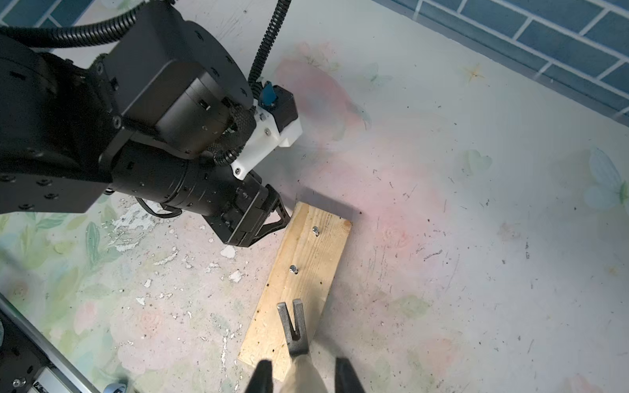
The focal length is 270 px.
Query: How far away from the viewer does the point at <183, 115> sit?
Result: 15.7 cm from the camera.
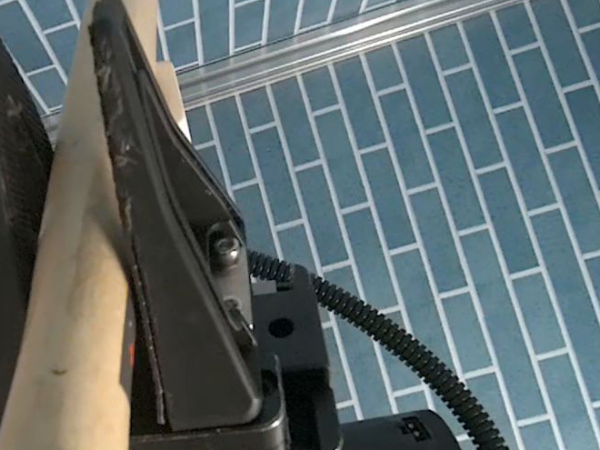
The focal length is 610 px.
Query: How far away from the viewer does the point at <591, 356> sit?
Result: 79.0 cm from the camera.
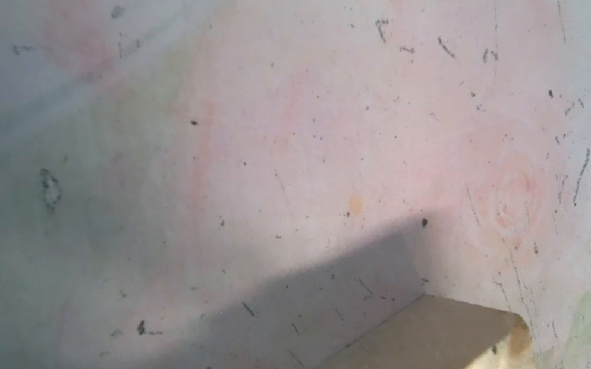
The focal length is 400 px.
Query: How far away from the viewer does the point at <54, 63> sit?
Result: 9.2 cm from the camera.
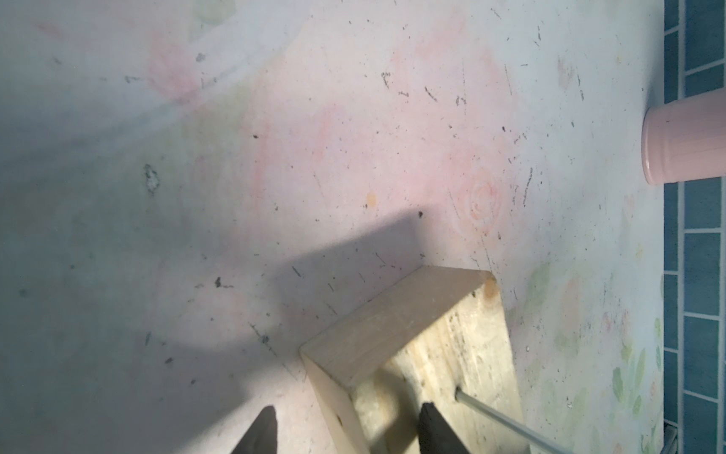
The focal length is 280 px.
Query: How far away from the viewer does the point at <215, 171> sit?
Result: 9.3 cm from the camera.
